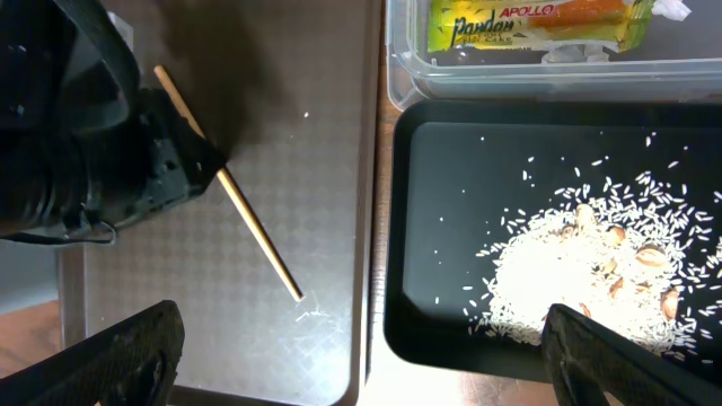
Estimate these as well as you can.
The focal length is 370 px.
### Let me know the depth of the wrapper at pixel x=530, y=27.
I'd estimate 0.242 m.

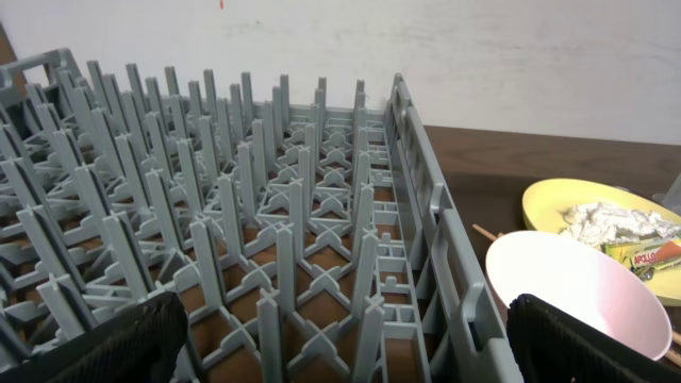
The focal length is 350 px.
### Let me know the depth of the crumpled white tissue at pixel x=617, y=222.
I'd estimate 0.350 m.

